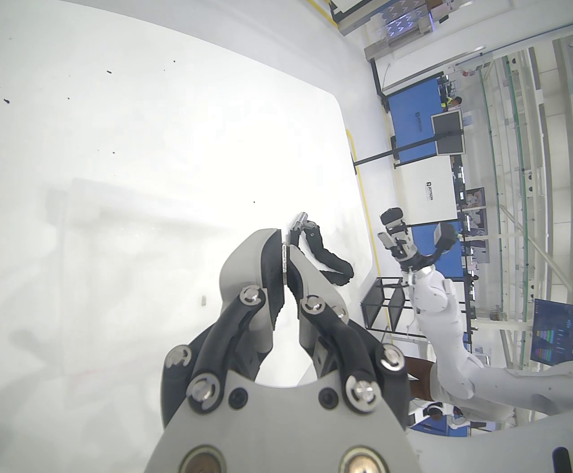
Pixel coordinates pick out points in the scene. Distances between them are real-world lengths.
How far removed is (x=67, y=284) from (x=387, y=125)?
15.444 feet

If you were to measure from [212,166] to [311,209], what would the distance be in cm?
25.9

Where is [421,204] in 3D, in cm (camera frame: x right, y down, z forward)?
(240.4, -57.4, 384.8)

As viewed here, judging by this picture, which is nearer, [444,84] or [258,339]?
[258,339]

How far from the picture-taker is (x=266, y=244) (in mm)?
116

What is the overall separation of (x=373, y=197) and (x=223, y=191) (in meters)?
3.329

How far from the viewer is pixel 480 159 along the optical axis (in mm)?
3501

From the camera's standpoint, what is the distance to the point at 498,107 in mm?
3206

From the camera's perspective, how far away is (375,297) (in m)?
2.558

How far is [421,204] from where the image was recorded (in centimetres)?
384.6

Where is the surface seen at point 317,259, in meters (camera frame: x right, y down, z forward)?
(0.069, 0.051, 0.487)

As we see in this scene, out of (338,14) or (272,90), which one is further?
(338,14)

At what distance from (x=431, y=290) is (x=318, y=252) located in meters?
0.303

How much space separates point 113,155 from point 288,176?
29.9 cm

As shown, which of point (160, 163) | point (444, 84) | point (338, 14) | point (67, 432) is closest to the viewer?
point (67, 432)

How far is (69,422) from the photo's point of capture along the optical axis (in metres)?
0.150

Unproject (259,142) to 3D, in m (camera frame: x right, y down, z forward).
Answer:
(-0.048, -0.168, 0.387)

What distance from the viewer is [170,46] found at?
0.891ft

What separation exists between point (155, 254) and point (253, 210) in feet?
0.549

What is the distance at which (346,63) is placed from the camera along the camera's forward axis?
2893mm

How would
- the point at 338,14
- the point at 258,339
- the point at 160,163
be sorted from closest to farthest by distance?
1. the point at 258,339
2. the point at 160,163
3. the point at 338,14

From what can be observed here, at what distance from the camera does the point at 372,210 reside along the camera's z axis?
10.301ft
